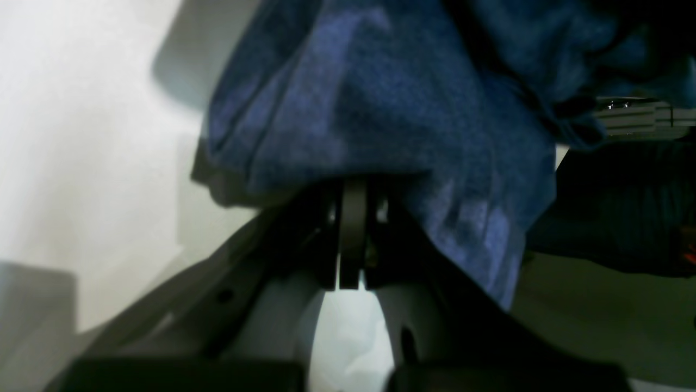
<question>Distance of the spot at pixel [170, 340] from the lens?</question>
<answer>2.0 inches.</answer>
